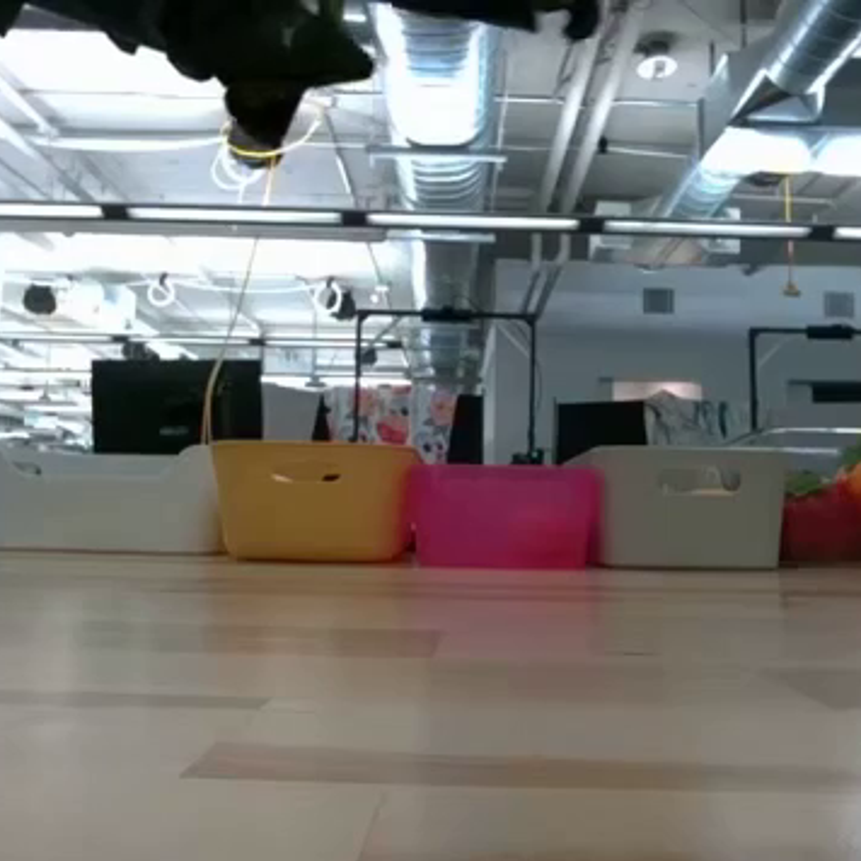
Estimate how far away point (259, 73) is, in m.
0.402
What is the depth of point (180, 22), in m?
0.399
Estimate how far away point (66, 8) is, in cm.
40.6
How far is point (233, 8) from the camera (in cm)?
37.9
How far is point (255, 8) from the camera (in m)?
0.383
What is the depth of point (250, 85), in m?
0.408
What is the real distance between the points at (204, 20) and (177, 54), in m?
0.048
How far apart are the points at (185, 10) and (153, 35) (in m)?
0.024
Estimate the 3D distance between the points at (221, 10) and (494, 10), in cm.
13.4
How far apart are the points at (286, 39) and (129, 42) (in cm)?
10.6
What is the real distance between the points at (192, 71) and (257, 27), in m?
0.057
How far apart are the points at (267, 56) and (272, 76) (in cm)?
2.1
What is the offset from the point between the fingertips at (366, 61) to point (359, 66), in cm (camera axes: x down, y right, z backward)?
0.4, -0.3, 0.4
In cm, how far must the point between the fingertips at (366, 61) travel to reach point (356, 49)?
0.7
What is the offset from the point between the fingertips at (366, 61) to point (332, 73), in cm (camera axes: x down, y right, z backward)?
0.4, -1.7, -0.4
